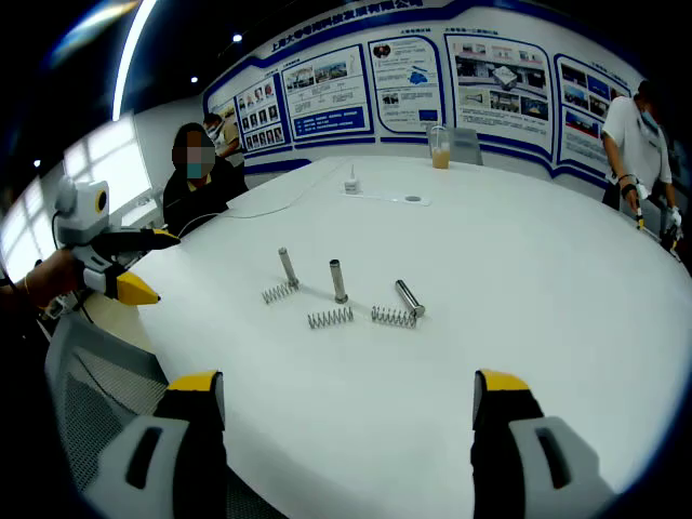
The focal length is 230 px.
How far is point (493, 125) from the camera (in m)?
1.410
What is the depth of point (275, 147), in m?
2.902
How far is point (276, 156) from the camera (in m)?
3.005
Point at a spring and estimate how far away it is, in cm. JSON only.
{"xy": [320, 319], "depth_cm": 25.8}
